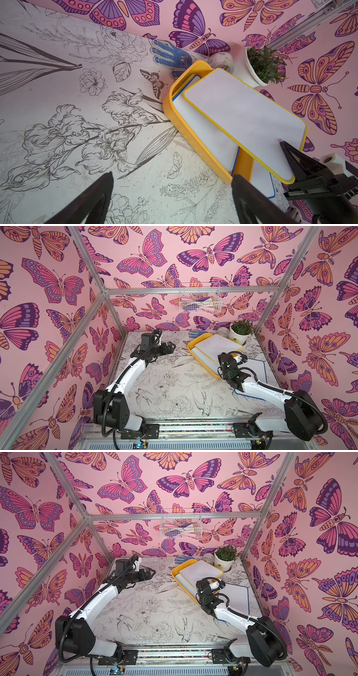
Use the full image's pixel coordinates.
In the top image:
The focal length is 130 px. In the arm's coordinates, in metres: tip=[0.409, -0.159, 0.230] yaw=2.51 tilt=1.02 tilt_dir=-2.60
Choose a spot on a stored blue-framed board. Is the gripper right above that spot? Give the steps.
Stored blue-framed board: at (203, 131)
Spot straight below the gripper: (118, 175)
Offset right in the image ≈ 0.231 m
Offset up in the image ≈ 0.114 m
Image right, in the arm's axes = (cos(yaw), sin(yaw)) = (cos(2.51), sin(2.51)) = (-0.807, 0.590)
Image up, in the arm's axes = (-sin(yaw), cos(yaw)) = (-0.590, -0.807)
Move = offset right * image right + offset up * image up = 0.231 * (-0.807, 0.590) + 0.114 * (-0.590, -0.807) = (-0.254, 0.044) m
Target = tip + move = (0.409, -0.159) + (-0.254, 0.044) = (0.155, -0.115) m
Distance to move = sqrt((-0.254)^2 + 0.044^2) = 0.258 m
Lined up (within 0.02 m)? 0.258 >= 0.02, so no
